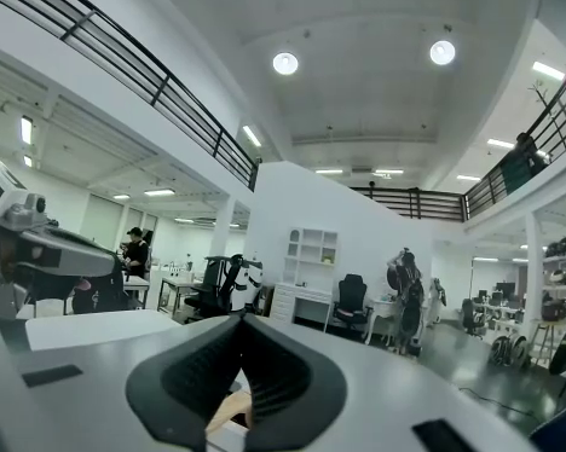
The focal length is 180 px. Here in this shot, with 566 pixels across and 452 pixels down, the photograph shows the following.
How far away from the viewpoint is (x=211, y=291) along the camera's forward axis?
2.160 m

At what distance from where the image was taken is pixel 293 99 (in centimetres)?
499.5

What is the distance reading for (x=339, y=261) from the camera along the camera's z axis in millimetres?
3454

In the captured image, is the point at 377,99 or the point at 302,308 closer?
the point at 302,308

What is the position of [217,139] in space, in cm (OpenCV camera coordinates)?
(-127.1, -175.6, 330.2)

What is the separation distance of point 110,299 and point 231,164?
3.554 m

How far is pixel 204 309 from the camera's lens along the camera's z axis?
6.576ft

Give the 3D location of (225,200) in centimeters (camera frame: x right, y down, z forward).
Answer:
(-117.5, -54.6, 362.4)

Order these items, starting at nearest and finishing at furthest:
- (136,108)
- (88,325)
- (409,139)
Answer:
(88,325)
(136,108)
(409,139)

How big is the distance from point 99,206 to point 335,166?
918.9 cm

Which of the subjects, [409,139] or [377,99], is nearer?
[377,99]

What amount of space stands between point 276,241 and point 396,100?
5.211m

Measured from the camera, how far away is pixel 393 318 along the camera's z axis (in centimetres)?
264.1

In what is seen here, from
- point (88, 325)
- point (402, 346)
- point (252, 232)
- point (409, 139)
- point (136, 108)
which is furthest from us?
point (409, 139)

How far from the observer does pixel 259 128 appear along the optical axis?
4.997m

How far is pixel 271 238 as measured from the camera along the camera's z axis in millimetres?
3848

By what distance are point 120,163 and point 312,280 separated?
479.7 cm

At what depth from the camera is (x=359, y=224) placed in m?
3.556

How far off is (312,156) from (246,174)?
153.91 inches

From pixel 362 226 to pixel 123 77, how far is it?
190.09 inches

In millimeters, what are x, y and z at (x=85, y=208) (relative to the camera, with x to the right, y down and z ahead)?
(-6271, -601, 3798)

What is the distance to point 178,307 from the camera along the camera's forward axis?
274.3cm

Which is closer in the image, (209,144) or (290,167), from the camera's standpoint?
(209,144)
